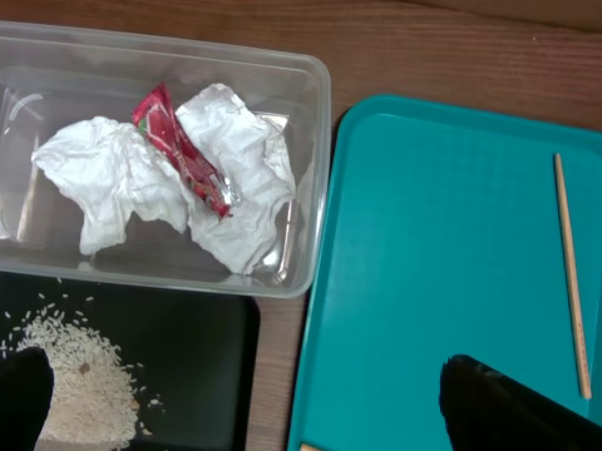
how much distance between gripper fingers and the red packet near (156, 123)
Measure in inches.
12.1 inches
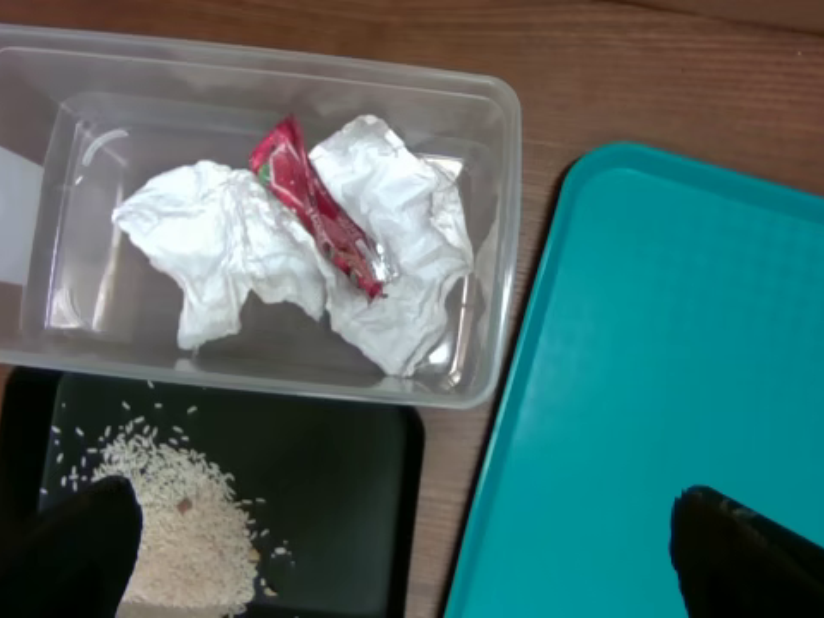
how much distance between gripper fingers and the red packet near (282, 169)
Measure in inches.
12.2 inches
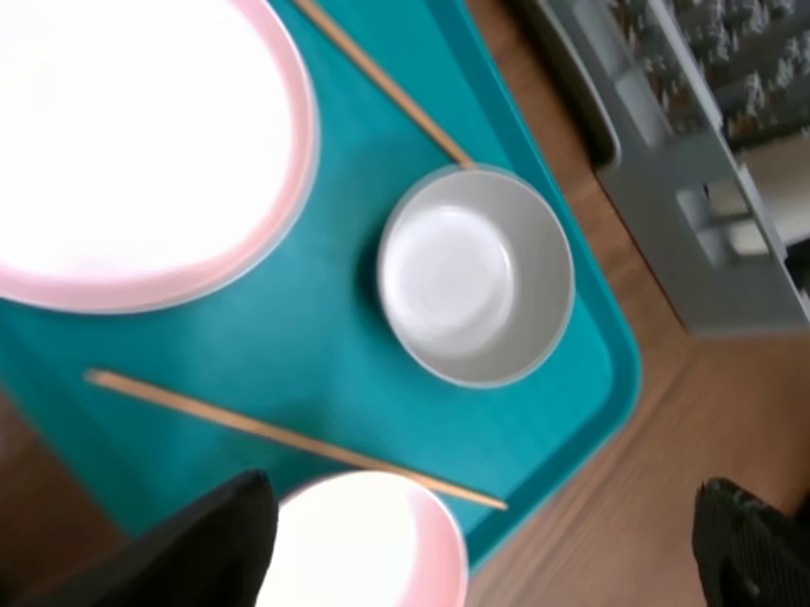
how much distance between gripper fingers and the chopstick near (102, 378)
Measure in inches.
9.6 inches
